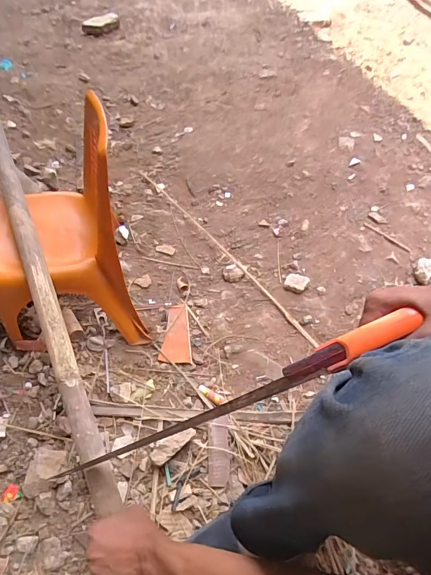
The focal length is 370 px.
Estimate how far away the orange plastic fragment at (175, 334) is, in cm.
85.2
